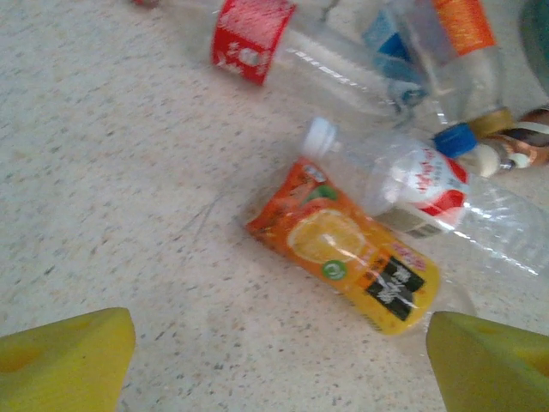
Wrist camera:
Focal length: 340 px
1. If I wanted my jaws lined up with the blue cap seen at 452,139, how far would I slide sideways? [centimeters] Digits only. Count left as positive.
-14.6
2. distance from fingertips to the orange-labelled bottle seen at 343,249? [centimeters] Digits only.
11.5
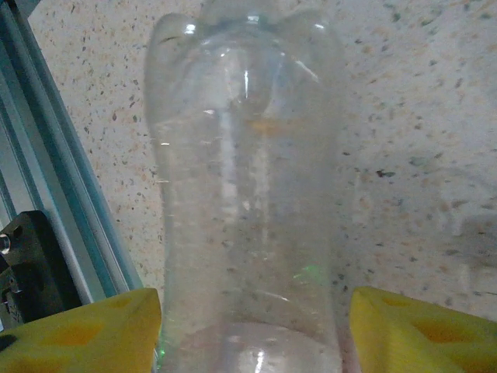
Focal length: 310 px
3. If I wanted my jaws lined up with the metal rail seen at 43,171, how far would I slide sideways? [centimeters] Digits only. Count left as positive.
14.2
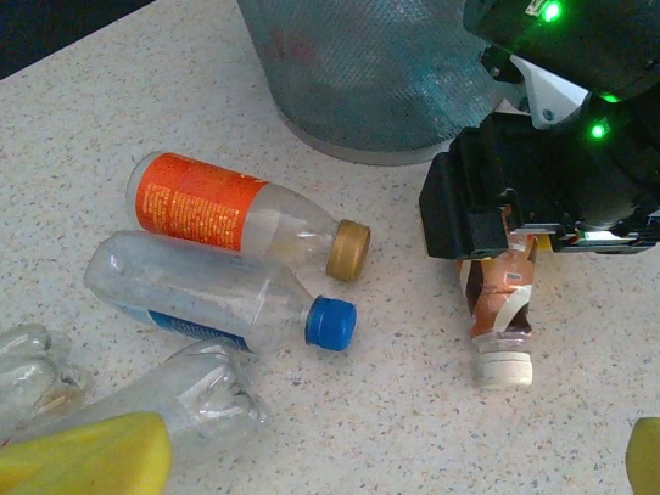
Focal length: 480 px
4. If I wanted my jaws lined up with the brown label seen at 497,305, how far would I slide sideways? [centimeters] Digits only. Positive means left.
-5.9
